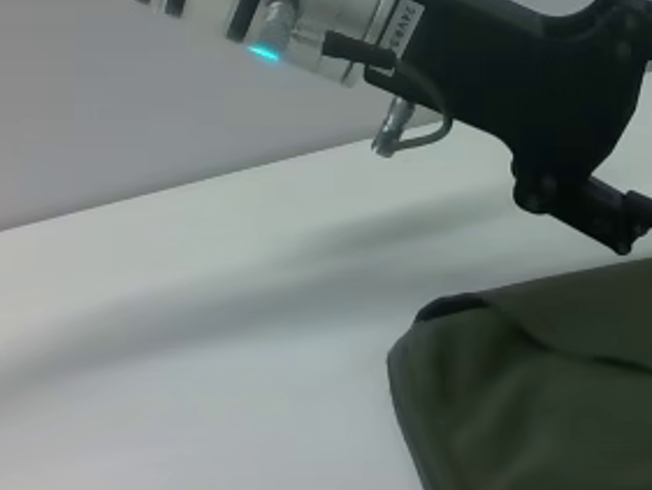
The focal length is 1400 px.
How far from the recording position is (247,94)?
81.4 cm

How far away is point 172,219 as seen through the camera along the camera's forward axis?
0.751 meters

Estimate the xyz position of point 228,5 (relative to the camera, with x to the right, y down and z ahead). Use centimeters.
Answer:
(-3.5, -8.5, 50.1)

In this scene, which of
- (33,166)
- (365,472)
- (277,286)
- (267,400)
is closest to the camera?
(365,472)

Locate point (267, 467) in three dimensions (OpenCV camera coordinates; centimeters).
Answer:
(-1.8, 7.2, 46.8)

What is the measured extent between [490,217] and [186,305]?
14.9 centimetres

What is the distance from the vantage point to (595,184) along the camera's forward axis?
1.796ft

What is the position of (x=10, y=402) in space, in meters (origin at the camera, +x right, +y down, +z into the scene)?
(-0.119, 0.060, 0.557)

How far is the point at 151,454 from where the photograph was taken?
0.493 m

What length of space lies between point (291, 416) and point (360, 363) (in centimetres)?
4.2

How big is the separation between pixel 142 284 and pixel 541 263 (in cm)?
18.8

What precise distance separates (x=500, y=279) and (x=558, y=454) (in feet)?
0.575

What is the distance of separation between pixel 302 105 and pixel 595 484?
18.28 inches

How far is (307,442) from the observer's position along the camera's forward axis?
18.85 inches

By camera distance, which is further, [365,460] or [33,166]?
[33,166]

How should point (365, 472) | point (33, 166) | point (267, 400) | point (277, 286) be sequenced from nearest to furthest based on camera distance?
point (365, 472), point (267, 400), point (277, 286), point (33, 166)

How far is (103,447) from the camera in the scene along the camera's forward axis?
1.661 ft

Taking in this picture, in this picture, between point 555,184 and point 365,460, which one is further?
point 555,184

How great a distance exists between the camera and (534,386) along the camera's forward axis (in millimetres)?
465

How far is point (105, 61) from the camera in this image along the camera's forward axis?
78.2 centimetres

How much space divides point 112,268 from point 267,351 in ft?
0.516

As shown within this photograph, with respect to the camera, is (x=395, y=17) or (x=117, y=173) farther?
(x=117, y=173)

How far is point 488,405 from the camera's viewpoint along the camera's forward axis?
46.0cm
